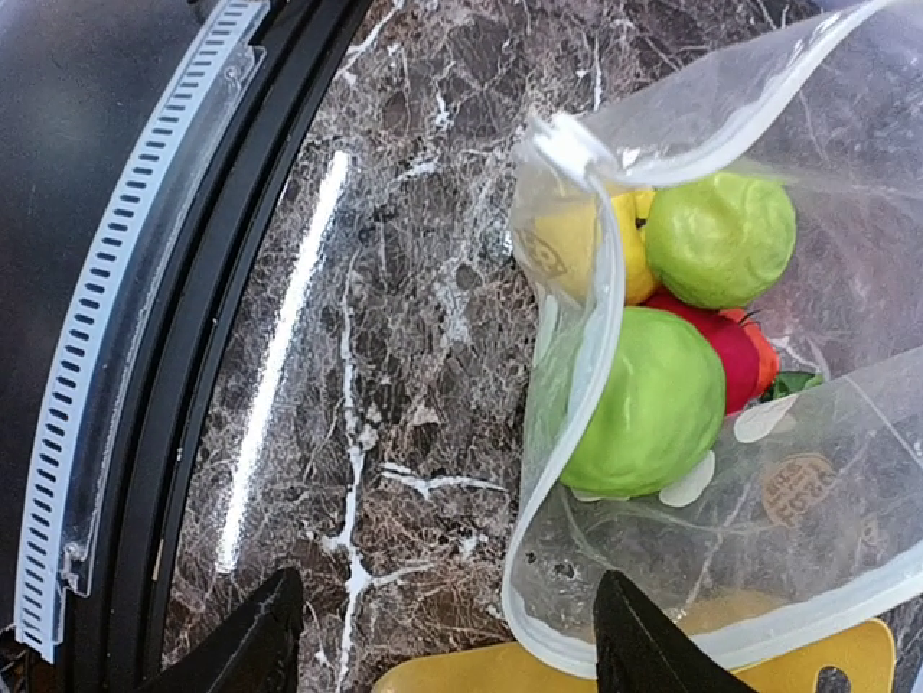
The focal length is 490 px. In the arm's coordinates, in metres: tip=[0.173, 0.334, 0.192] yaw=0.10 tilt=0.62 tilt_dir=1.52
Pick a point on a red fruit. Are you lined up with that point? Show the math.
Red fruit: pixel (726, 335)
Where the gripper would land, going straight down: (418, 493)
Offset right in the picture ≈ 0.132 m
Offset up in the picture ≈ 0.073 m
Picture right, in the arm's axes = (cos(yaw), sin(yaw)) = (cos(0.10), sin(0.10)) = (0.995, 0.100)
Picture up, in the arm's axes = (-sin(yaw), cos(yaw)) = (-0.100, 0.995)
Move = offset right × picture right + offset up × picture up = 0.132 × (0.995, 0.100) + 0.073 × (-0.100, 0.995) = (0.124, 0.086) m
New position = tip + move = (0.173, 0.334) + (0.124, 0.086) = (0.297, 0.420) m
Length of the move = √(0.124² + 0.086²) = 0.151 m
Lined up (within 0.02 m)? 0.151 ≥ 0.02, so no
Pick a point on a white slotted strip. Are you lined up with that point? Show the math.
White slotted strip: pixel (133, 186)
Where the gripper would land, going straight down: (418, 493)
Offset right in the picture ≈ -0.202 m
Offset up in the picture ≈ 0.194 m
Picture right, in the arm's axes = (cos(yaw), sin(yaw)) = (cos(0.10), sin(0.10)) = (0.995, 0.100)
Picture up, in the arm's axes = (-sin(yaw), cos(yaw)) = (-0.100, 0.995)
Move = offset right × picture right + offset up × picture up = -0.202 × (0.995, 0.100) + 0.194 × (-0.100, 0.995) = (-0.220, 0.173) m
New position = tip + move = (0.173, 0.334) + (-0.220, 0.173) = (-0.047, 0.507) m
Length of the move = √((-0.220)² + 0.173²) = 0.280 m
Lined up (within 0.02 m)? 0.280 ≥ 0.02, so no
